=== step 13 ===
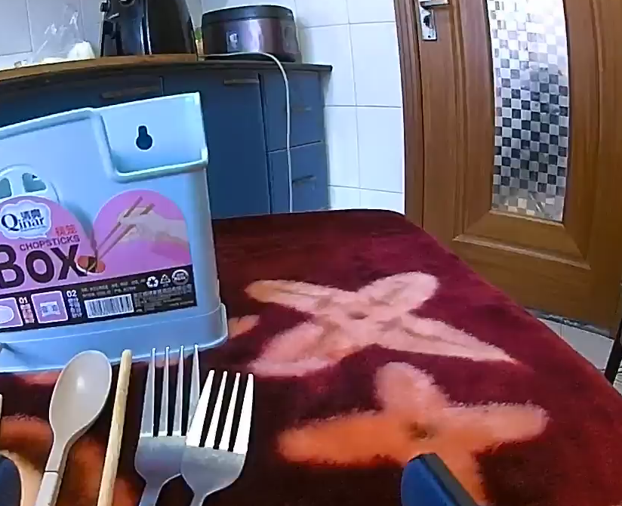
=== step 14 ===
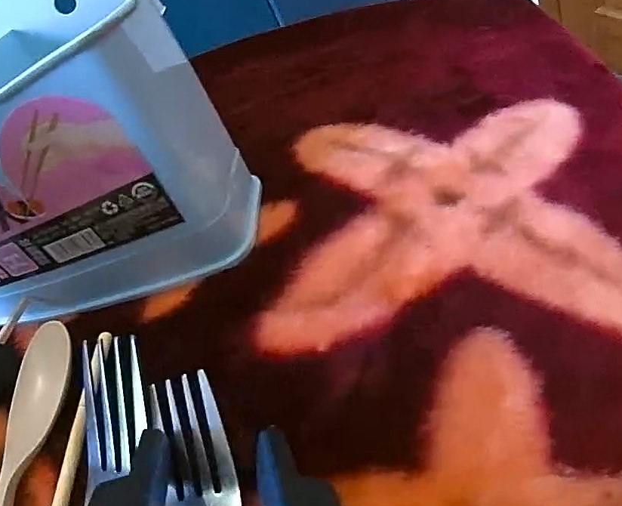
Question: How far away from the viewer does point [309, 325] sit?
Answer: About 14.3 centimetres

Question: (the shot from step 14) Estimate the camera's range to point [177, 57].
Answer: About 16.1 centimetres

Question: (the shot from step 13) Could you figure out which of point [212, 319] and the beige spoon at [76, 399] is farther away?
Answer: Point [212, 319]

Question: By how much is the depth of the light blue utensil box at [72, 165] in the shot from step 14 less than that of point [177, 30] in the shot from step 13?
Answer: 102.5 centimetres

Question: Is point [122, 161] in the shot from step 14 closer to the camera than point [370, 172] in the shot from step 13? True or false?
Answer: True

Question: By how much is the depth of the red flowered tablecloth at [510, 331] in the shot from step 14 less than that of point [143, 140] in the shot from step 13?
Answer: 14.6 centimetres

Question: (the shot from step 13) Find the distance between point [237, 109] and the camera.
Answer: About 118.7 centimetres

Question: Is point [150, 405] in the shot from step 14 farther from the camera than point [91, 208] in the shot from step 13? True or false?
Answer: False

